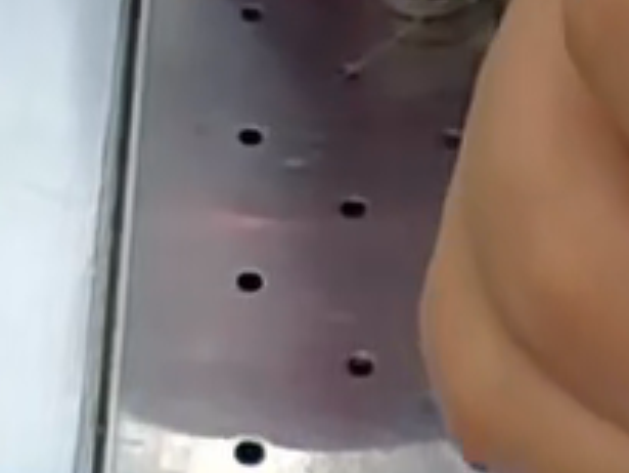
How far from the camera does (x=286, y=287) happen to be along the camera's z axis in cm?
33.0

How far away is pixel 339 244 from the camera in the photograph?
1.113 feet

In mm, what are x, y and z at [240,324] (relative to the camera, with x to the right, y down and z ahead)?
(-13, 16, 324)

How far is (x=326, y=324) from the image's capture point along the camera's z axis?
1.067 feet

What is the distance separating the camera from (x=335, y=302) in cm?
32.8

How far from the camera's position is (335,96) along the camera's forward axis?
14.38 inches

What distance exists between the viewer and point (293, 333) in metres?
0.324

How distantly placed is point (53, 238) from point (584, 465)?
17.7 centimetres

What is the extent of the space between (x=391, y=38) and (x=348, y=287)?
7.3cm

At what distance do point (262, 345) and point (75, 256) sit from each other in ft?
0.132

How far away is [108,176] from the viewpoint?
0.344m

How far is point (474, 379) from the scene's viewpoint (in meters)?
0.182

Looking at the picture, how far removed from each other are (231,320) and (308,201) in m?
0.035

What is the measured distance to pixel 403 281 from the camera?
0.332m

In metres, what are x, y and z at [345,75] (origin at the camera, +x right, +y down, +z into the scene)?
(0.006, -0.034, 0.371)

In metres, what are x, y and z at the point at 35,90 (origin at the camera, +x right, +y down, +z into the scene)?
(-0.058, -0.030, 0.364)
